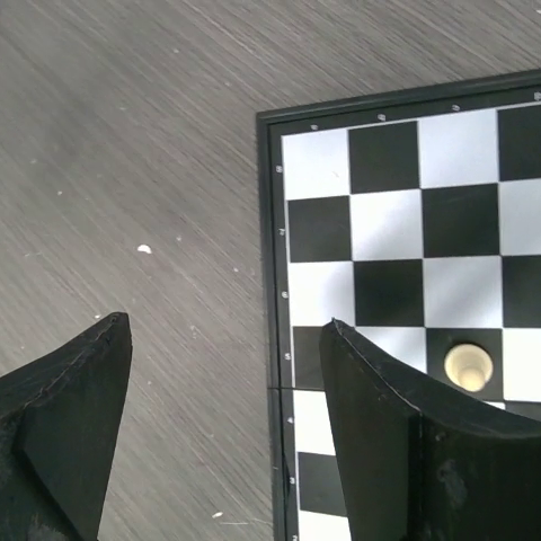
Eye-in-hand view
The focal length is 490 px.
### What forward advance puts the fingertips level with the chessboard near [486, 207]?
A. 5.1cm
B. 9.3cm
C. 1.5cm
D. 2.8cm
B

